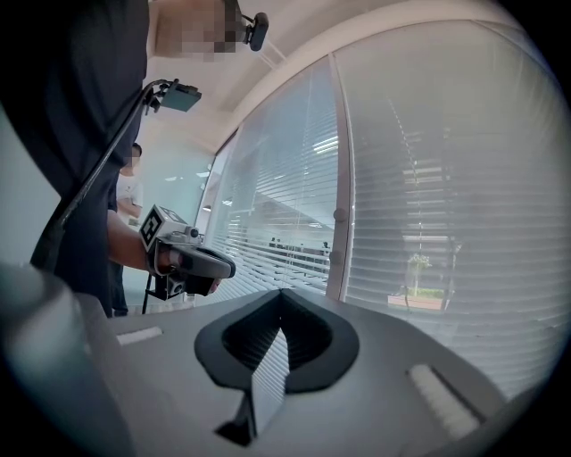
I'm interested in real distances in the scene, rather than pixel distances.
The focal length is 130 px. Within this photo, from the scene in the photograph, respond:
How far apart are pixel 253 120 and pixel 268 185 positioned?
0.852m

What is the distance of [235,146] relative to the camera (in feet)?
3.739

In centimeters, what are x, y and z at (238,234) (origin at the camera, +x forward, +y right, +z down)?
(70.1, -23.8, 6.2)

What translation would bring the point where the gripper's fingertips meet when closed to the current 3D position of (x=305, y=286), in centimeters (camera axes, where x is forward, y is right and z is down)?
(24.4, 6.9, 12.5)

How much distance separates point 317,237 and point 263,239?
0.252 meters

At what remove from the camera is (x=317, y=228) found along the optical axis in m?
0.369

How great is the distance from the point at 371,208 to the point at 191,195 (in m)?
2.041

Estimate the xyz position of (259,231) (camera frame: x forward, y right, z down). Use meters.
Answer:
(0.579, -0.104, 0.039)

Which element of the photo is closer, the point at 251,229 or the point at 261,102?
the point at 251,229

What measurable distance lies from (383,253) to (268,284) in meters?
0.380

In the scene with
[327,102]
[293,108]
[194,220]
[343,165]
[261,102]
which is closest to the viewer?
[343,165]

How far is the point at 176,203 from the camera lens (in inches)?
59.73

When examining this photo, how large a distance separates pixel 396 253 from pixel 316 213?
228 millimetres

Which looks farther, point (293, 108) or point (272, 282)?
point (293, 108)

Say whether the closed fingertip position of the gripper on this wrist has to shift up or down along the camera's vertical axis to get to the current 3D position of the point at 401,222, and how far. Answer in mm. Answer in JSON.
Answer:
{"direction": "up", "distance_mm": 53}

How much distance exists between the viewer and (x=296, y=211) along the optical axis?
1.468 ft

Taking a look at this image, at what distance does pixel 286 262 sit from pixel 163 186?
1.954m

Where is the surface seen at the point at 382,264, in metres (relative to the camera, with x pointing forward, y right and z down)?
(0.225, 0.196, 0.083)

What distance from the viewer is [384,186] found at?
0.837 feet

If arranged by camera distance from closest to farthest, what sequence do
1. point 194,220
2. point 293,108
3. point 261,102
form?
point 293,108
point 261,102
point 194,220

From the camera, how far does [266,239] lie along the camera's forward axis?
1.741ft

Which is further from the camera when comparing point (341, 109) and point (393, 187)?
point (341, 109)

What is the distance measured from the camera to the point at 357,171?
30.4cm

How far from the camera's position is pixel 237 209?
2.546 ft

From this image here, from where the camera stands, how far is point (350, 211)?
0.295 meters

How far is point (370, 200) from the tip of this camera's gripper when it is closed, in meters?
0.281

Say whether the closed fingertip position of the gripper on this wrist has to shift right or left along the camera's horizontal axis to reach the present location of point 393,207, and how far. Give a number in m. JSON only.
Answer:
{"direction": "right", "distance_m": 0.234}
